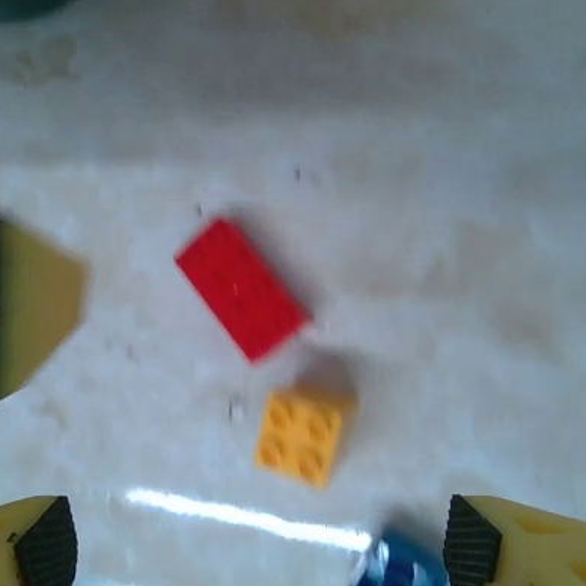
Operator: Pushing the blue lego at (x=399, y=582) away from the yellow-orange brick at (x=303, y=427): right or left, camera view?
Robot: right
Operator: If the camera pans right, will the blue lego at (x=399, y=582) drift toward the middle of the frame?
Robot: yes
